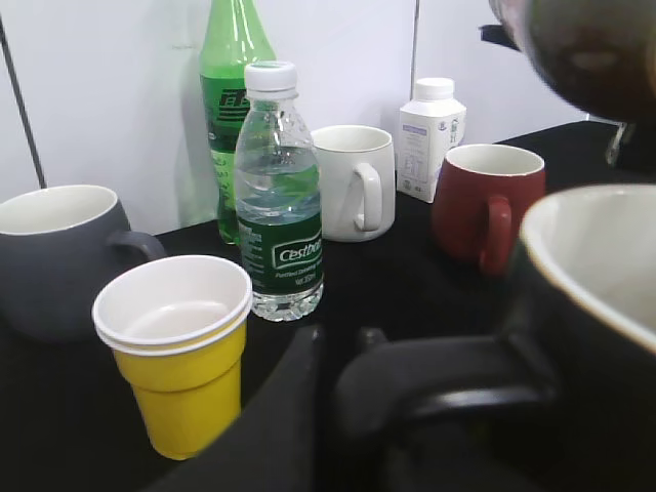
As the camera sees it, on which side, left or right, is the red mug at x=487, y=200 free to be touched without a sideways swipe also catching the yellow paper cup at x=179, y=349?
right
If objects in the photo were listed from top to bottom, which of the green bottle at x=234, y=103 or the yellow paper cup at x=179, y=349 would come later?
the yellow paper cup
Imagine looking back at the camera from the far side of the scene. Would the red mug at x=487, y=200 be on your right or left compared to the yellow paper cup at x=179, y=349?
left
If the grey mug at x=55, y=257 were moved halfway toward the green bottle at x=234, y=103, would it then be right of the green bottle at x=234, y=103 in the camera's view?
no
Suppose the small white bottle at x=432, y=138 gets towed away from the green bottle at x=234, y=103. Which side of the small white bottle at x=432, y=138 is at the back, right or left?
left
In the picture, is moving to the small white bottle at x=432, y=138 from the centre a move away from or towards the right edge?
towards
